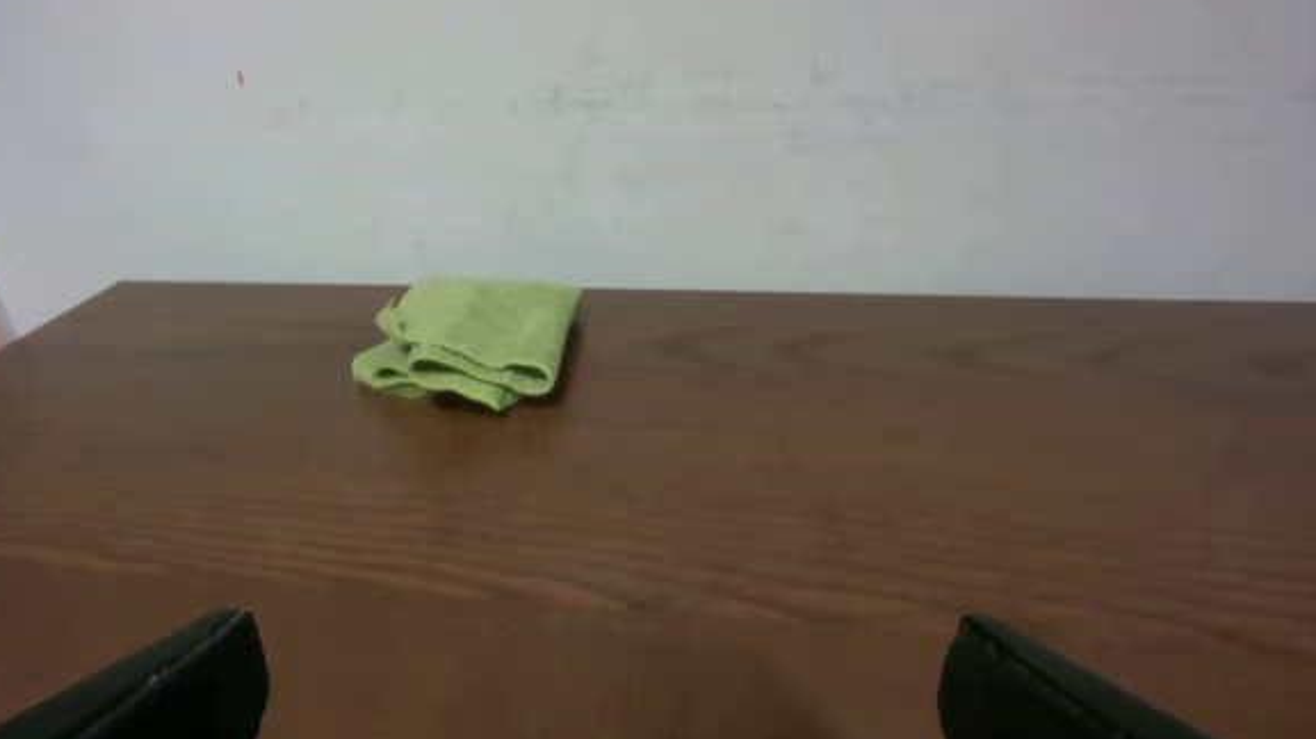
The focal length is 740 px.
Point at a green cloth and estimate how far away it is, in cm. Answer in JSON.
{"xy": [477, 331], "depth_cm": 48.2}
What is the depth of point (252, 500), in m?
0.403
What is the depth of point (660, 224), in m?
0.627
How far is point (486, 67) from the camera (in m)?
0.586
